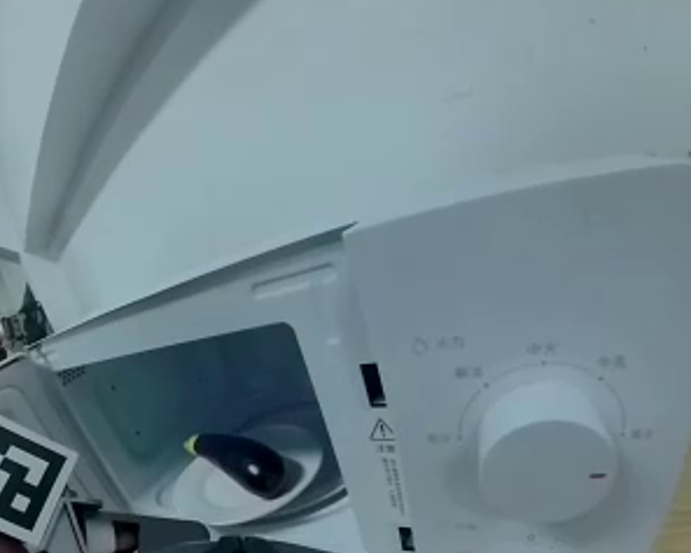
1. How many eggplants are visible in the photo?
One eggplant.
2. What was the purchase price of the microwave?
The photo cannot show that.
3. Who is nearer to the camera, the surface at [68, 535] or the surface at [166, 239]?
the surface at [68, 535]
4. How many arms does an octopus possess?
Eight arms.
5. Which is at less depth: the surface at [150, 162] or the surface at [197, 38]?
the surface at [197, 38]
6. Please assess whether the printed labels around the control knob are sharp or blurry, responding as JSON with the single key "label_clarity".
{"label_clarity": "blurry"}
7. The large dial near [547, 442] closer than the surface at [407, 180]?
yes
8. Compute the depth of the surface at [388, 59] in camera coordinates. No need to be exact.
16 in
